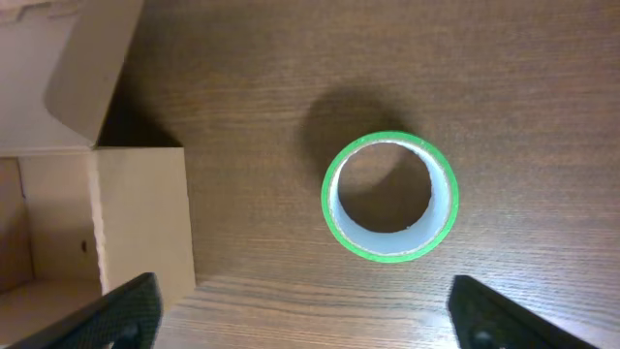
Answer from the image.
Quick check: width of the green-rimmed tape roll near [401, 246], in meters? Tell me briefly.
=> In reality, the green-rimmed tape roll near [401, 246] is 0.088m wide.
